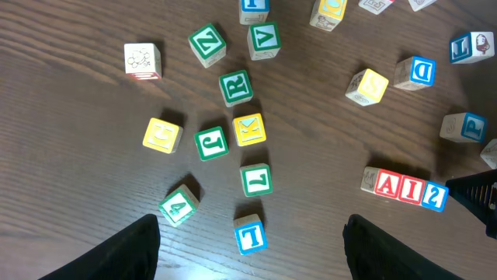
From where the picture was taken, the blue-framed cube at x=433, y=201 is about 11.4 inches away.
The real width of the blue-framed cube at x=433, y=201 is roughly 1.1 inches.
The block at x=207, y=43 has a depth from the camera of 10.4 inches.
